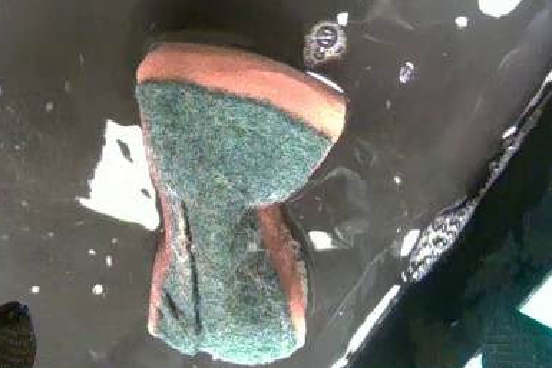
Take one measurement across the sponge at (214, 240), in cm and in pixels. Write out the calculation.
True span ~ 9.3 cm
Opposite edges: (193, 354), (249, 51)
Span in the image = sqrt((249 - 193)**2 + (354 - 51)**2) = 308 px
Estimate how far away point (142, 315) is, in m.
0.174
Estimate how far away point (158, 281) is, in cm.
14.8
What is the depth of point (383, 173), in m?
0.140
